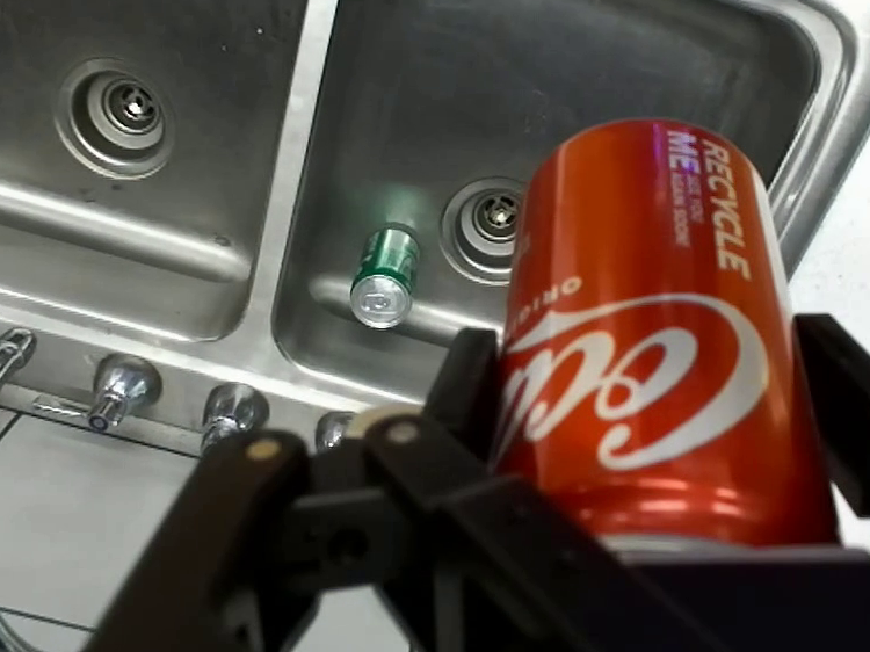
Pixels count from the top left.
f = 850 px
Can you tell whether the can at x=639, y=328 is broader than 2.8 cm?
Yep
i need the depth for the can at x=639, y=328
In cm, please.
Around 13.8 cm
